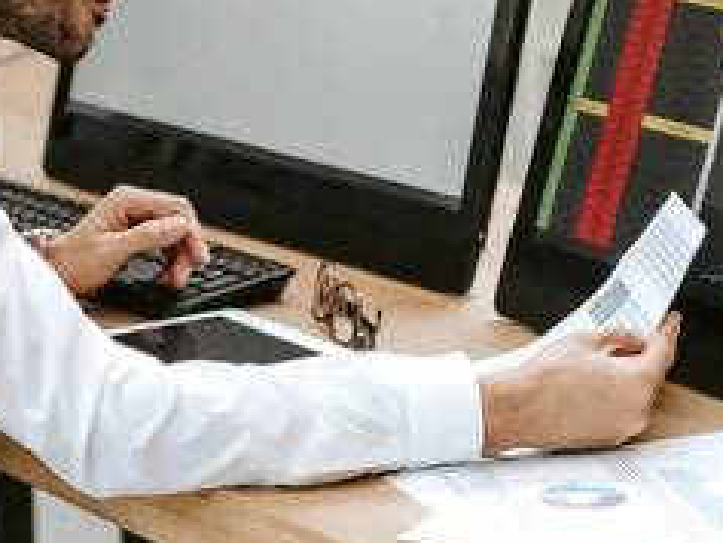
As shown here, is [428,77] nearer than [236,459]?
No

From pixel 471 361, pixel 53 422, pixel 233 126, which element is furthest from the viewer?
pixel 233 126

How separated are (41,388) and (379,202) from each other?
619 millimetres

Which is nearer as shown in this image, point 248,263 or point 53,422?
point 53,422

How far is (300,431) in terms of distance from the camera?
1831 mm

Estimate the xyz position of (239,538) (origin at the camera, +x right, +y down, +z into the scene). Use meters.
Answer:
(-0.08, 0.18, 1.81)

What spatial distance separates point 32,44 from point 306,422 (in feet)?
1.27

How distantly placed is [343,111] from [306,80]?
5cm

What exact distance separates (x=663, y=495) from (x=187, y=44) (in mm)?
869

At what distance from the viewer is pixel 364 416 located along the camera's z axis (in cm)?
184

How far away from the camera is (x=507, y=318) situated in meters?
2.21

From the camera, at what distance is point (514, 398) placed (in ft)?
6.13

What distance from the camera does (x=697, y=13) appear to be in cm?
206

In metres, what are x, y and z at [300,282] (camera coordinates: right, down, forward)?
(-0.05, 0.01, 2.34)

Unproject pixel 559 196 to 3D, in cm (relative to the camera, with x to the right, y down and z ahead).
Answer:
(16, -6, 217)

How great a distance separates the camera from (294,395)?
183 cm

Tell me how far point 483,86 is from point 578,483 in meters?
0.51

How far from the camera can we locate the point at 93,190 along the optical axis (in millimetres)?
2604

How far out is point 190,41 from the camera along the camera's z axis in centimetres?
252

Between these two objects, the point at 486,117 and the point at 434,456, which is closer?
the point at 434,456

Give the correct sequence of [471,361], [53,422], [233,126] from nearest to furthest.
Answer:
[53,422]
[471,361]
[233,126]

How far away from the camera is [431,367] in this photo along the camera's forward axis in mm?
1868
